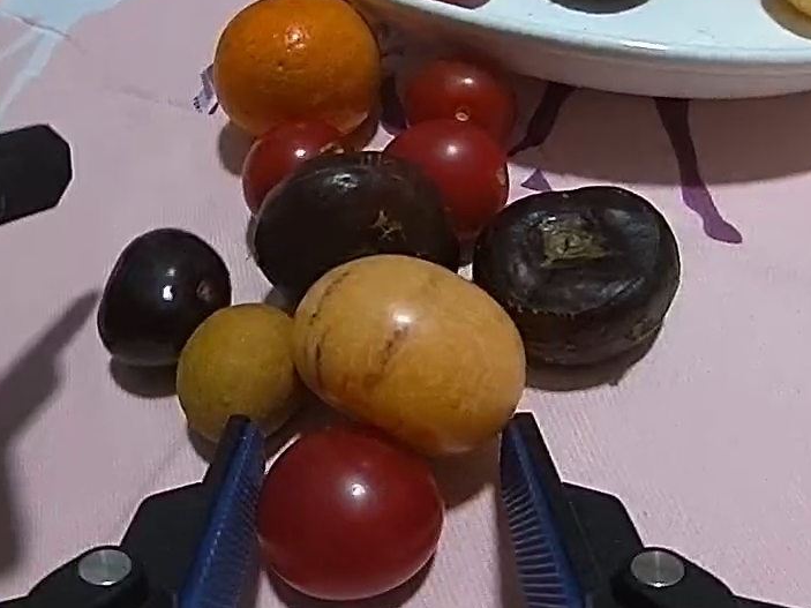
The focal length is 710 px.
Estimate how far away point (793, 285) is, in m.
0.15
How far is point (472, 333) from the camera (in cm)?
11.2
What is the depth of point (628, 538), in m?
0.08
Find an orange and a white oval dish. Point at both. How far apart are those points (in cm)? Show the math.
Orange: pixel (293, 53), depth ≈ 17.7 cm
White oval dish: pixel (715, 12), depth ≈ 21.0 cm
Difference across the image ≈ 13.8 cm
Depth difference = 21.0 - 17.7 = 3.3 cm
Total distance = sqrt(difference across the image^2 + depth difference^2) = sqrt(13.8^2 + 3.3^2) = 14.2 cm
